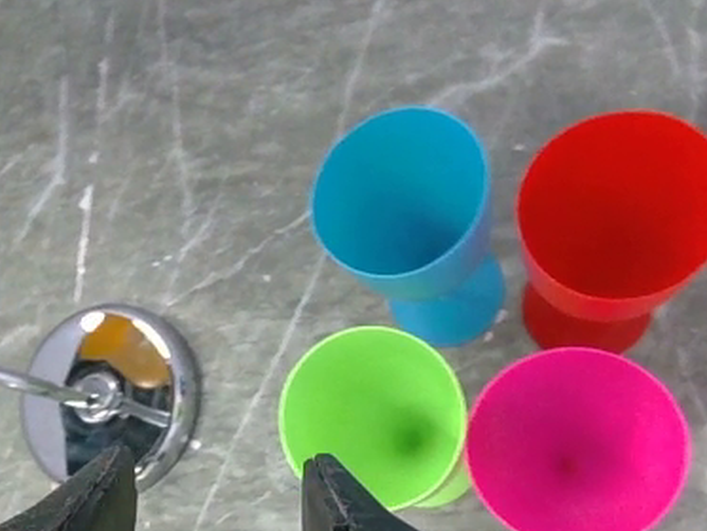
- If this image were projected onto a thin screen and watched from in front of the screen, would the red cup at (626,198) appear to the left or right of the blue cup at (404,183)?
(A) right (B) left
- A
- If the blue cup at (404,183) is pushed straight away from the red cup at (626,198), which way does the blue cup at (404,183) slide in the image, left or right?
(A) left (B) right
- A
